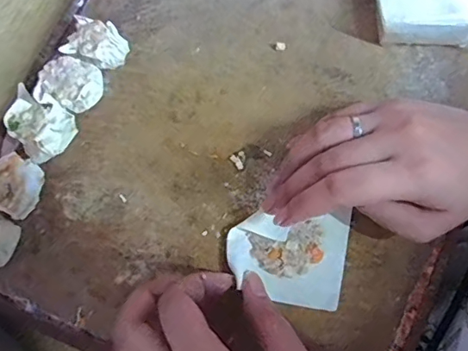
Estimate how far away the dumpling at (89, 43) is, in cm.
32.0
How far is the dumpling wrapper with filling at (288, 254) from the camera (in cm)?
30.5
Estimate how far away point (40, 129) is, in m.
0.29
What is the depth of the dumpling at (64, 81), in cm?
31.4
